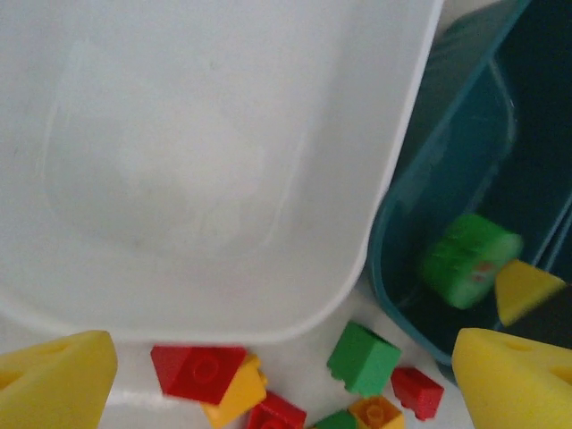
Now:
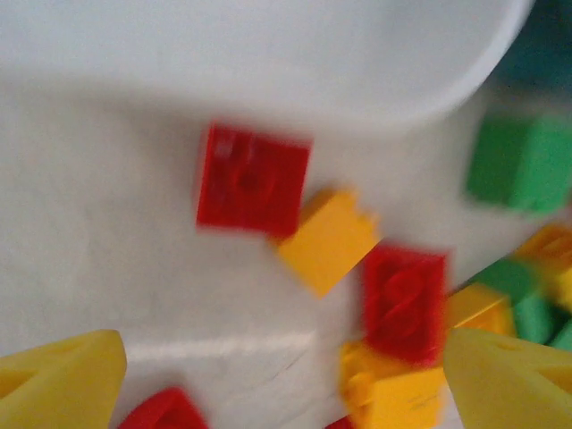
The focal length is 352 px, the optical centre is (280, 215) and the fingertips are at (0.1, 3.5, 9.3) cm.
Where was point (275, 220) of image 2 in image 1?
[213, 395]
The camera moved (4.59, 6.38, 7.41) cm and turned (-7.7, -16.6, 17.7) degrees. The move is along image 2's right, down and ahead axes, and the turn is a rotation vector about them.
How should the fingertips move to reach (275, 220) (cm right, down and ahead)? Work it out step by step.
Match in image 1: (213, 395)
Lens distortion: small
Without the rotation = (213, 395) rotated by (7.7, 16.6, -17.7) degrees = (363, 336)
Parallax in y = 336 - 220 = 116 px
Pixels from centre = 336 - 215 = 121 px
Depth = (focal length · move down - pixels from centre · move ahead) / parallax = (352 · 6.38 - 121 · 7.41) / 116 = (2245.76 - 896.61) / 116 = 1349.15 / 116 = 11.6 cm
Right of the camera = (x - centre x) · depth / focal length = (275 - 280) · 11.6 / 352 = -0.2 cm
Down from the camera = (y - centre y) · depth / focal length = (220 - 215) · 11.6 / 352 = 0.2 cm
From the fingertips = (right, down, depth) - fingertips = (-0.2, 0.2, 11.6) - (0.1, 3.5, 9.3) = (-0.3, -3.3, 2.3) cm
Would the fingertips close on that exact spot? no
